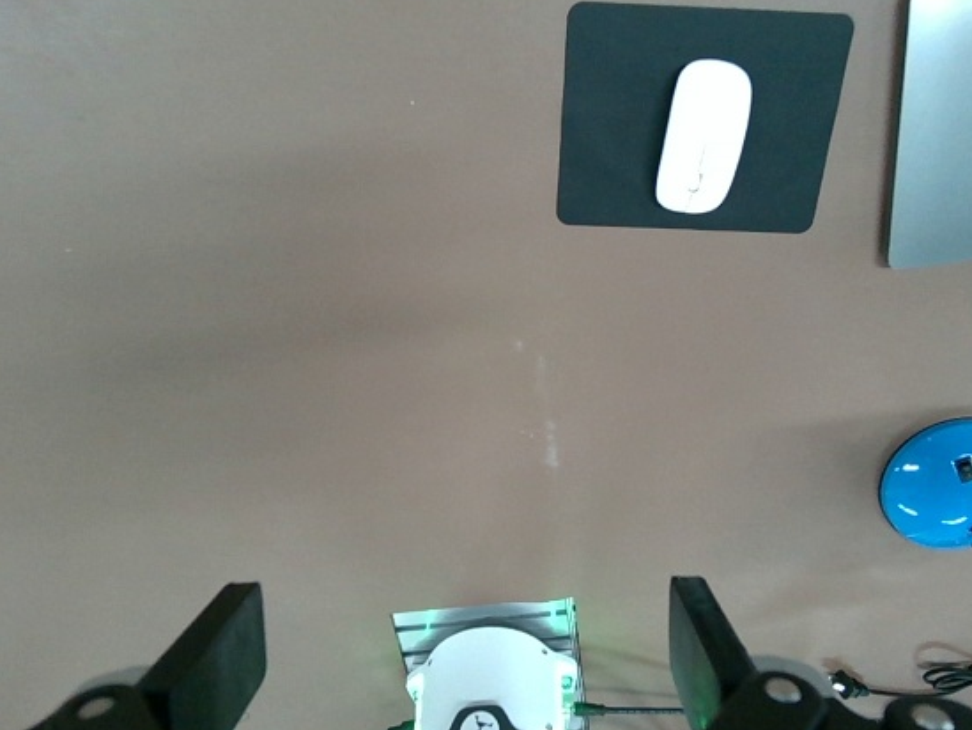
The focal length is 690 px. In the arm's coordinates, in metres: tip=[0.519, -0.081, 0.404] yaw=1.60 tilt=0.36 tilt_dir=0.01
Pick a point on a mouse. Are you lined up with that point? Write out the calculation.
Mouse: pixel (710, 110)
Going straight down, the gripper lands at: (501, 185)
Gap right in the image ≈ 0.155 m
Gap up in the image ≈ 0.056 m
Image right, in the arm's axes = (cos(yaw), sin(yaw)) = (cos(1.60), sin(1.60)) = (-0.029, 1.000)
Image up, in the arm's axes = (-sin(yaw), cos(yaw)) = (-1.000, -0.029)
Move = gap right × image right + gap up × image up = 0.155 × (-0.029, 1.000) + 0.056 × (-1.000, -0.029) = (-0.060, 0.153) m
New position = tip + move = (0.519, -0.081) + (-0.060, 0.153) = (0.459, 0.072) m
Length of the move = √((-0.060)² + 0.153²) = 0.164 m
Lined up (within 0.02 m)? 0.164 ≥ 0.02, so no
